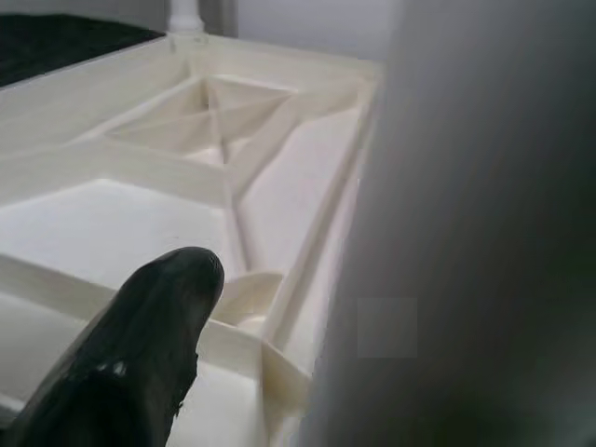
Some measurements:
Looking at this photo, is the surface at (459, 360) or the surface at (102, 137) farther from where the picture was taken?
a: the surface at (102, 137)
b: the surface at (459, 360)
a
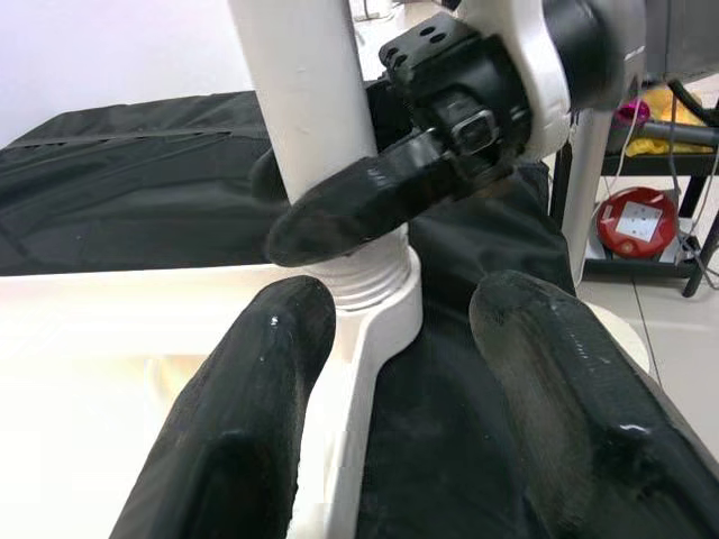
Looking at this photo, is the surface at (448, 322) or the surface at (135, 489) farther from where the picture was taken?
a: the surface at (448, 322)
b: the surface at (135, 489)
a
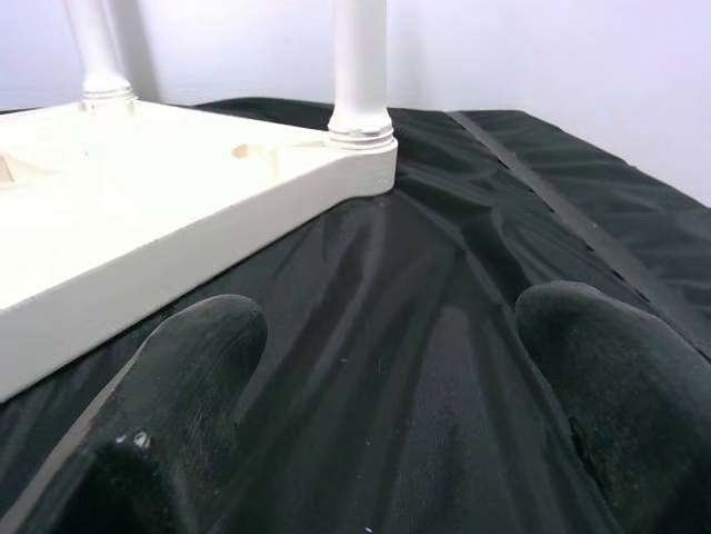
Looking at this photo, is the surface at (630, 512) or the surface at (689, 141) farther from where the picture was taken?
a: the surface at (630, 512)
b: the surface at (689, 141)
b
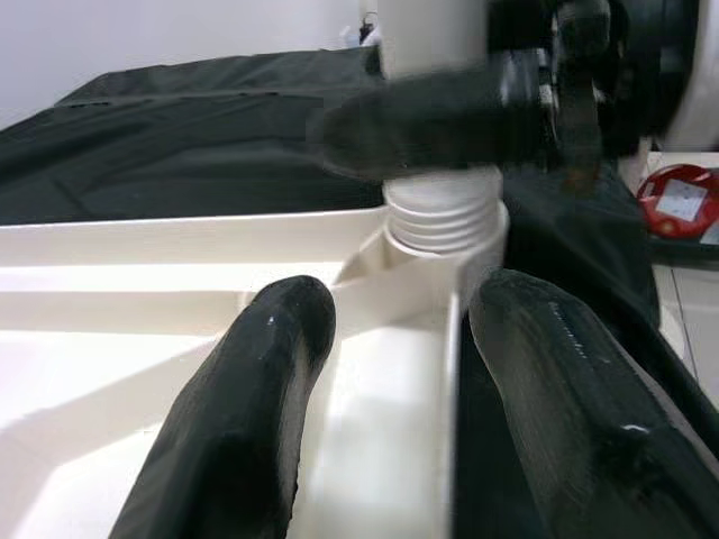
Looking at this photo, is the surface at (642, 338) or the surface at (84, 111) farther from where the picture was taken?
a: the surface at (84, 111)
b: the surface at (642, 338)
a
